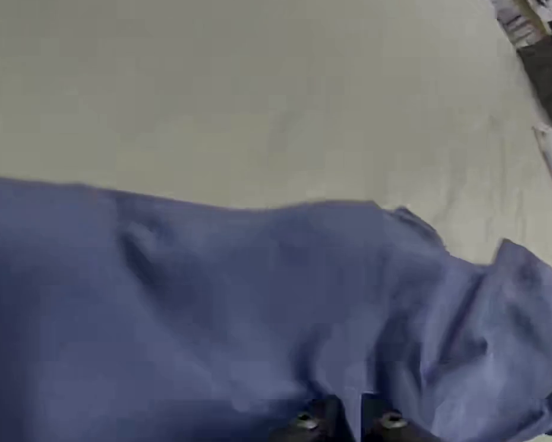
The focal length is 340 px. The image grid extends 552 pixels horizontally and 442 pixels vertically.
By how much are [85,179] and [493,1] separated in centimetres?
486.0

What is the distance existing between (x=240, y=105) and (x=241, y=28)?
0.05 meters

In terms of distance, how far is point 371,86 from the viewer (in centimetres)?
21.5

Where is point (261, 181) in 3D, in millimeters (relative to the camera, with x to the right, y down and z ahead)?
(-7, -17, 143)

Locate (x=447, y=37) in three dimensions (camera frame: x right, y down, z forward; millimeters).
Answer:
(215, -254, 372)

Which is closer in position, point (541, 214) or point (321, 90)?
point (321, 90)

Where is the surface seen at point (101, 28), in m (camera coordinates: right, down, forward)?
(-0.080, -0.084, 0.124)

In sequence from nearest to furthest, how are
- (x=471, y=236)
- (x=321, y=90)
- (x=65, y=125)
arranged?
(x=65, y=125), (x=321, y=90), (x=471, y=236)

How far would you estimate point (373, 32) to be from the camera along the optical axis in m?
0.25

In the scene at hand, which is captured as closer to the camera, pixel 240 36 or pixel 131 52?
pixel 131 52

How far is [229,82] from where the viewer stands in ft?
0.50

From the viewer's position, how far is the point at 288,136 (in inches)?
6.30

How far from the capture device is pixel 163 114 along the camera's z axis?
13.0 cm

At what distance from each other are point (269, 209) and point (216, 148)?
0.03m

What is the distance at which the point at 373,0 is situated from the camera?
277mm

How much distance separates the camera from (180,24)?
147 millimetres

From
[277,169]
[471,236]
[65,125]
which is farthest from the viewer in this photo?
[471,236]

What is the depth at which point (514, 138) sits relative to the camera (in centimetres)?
39.2

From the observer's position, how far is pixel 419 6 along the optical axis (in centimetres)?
35.5

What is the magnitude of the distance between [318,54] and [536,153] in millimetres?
495

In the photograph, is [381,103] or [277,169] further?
[381,103]

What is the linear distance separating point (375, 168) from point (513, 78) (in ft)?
2.15

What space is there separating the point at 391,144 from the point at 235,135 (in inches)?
4.36
